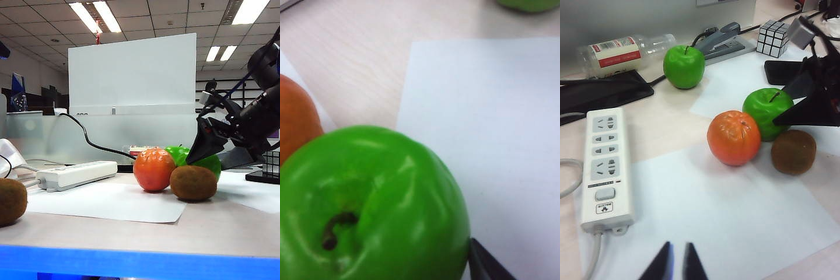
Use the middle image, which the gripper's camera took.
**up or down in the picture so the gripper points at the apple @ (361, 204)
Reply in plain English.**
To line up on the apple @ (361, 204), the camera view shows the gripper should go up.

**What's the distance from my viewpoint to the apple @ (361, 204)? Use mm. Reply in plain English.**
The photo places the apple @ (361, 204) at a depth of 84mm.

